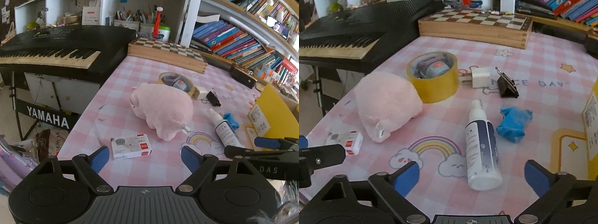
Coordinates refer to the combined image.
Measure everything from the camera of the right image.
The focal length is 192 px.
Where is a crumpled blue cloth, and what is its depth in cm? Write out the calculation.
Location: (513, 124)
Opposite edges: (510, 141), (517, 108)
Size in the image = √((517 − 510)² + (141 − 108)²) = 34 px
Actual size ≈ 4.2 cm
Depth = focal length × actual size / size in the image = 192 × 4.2 / 34 = 23.7 cm
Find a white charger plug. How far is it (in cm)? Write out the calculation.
Location: (479, 77)
Opposite edges: (462, 77), (490, 77)
Size in the image = 490 − 462 = 28 px
Actual size ≈ 4.6 cm
Depth = focal length × actual size / size in the image = 192 × 4.6 / 28 = 31.5 cm
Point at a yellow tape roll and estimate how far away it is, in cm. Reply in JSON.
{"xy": [433, 77], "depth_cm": 27.0}
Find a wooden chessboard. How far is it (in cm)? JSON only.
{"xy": [474, 25], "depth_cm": 40.7}
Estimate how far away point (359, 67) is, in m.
0.40
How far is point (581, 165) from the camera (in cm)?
19.8
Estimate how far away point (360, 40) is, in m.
0.46
